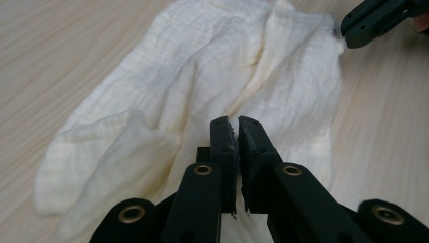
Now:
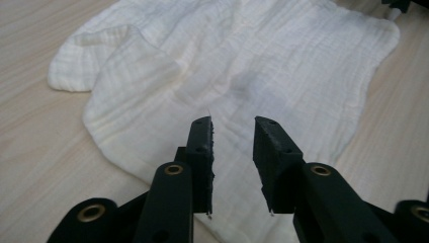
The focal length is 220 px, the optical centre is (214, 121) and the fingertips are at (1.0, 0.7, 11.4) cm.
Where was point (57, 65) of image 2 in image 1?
[44, 180]
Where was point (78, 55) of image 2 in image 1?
[70, 157]
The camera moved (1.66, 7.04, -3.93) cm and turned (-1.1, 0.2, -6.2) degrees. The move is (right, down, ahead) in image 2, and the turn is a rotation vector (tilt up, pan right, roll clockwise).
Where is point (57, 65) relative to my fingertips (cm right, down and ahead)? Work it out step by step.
In image 1: (44, 180)
Lens distortion: small
Without the rotation = (44, 180) rotated by (1.1, -0.2, 6.2) degrees = (38, 157)
Shift in y = 157 - 65 = 92 px
Pixels from centre = 157 - 121 = 36 px
Depth = (focal length * move down - pixels from centre * move ahead) / shift = (220 * 7.04 - 36 * (-3.93)) / 92 = (1548.8 - (-141.48)) / 92 = 1690.28 / 92 = 18.4 cm
Right of the camera ~ -13.3 cm
Down from the camera ~ -4.8 cm
From the fingertips = (right, down, depth) - fingertips = (-13.3, -4.8, 18.4) - (1.0, 0.7, 11.4) = (-14.3, -5.5, 7.0) cm
Between the fingers? no
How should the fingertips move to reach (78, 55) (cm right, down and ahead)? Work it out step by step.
In image 1: (70, 157)
Lens distortion: small
Without the rotation = (70, 157) rotated by (1.1, -0.2, 6.2) degrees = (66, 137)
Shift in y = 137 - 55 = 82 px
Pixels from centre = 137 - 121 = 16 px
Depth = (focal length * move down - pixels from centre * move ahead) / shift = (220 * 7.04 - 16 * (-3.93)) / 82 = (1548.8 - (-62.88)) / 82 = 1611.68 / 82 = 19.7 cm
Right of the camera = (x - centre x) * depth / focal length = (78 - 214) * 19.7 / 220 = -12.2 cm
Down from the camera = (y - centre y) * depth / focal length = (55 - 121) * 19.7 / 220 = -5.9 cm
From the fingertips = (right, down, depth) - fingertips = (-12.2, -5.9, 19.7) - (1.0, 0.7, 11.4) = (-13.2, -6.6, 8.3) cm
Between the fingers? no
